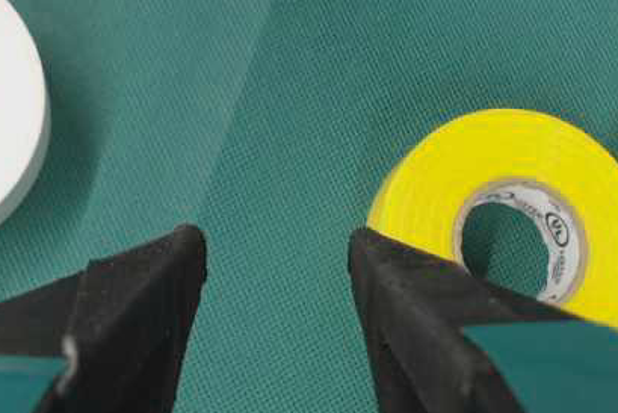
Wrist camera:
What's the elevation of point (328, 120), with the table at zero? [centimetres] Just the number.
0.0
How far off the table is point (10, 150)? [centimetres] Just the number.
1.9
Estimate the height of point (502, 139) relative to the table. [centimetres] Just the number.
1.8
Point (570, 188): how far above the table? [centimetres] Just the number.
1.8
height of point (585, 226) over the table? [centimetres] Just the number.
1.8
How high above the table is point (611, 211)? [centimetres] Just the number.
1.9
